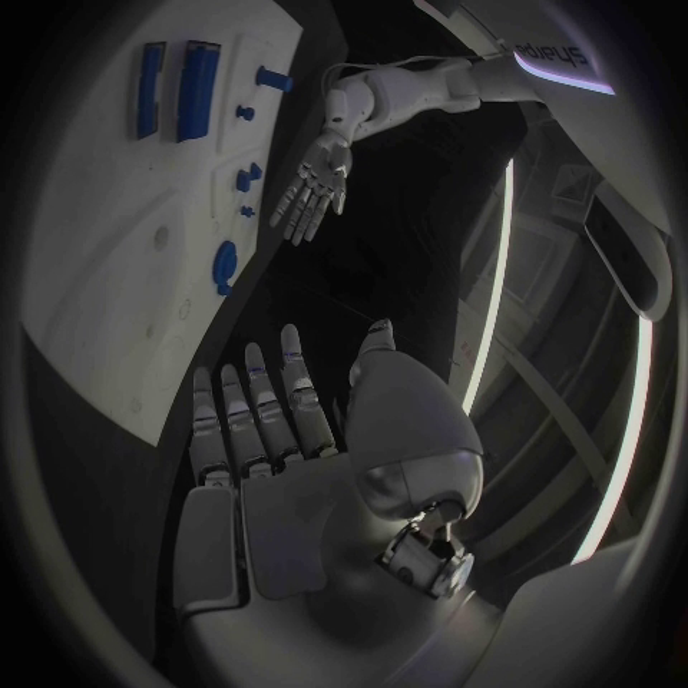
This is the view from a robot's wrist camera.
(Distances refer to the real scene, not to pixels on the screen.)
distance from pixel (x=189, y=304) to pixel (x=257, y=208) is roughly 8.8 inches
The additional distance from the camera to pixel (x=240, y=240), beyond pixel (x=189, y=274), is 4.9 inches.
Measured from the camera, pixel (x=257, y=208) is 13.5 inches away.
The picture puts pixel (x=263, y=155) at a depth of 10.1 inches.
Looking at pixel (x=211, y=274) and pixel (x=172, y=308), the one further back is pixel (x=211, y=274).
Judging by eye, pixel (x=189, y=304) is 8.8 inches from the camera.
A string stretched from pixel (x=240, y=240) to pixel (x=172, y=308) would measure 7.5 inches.
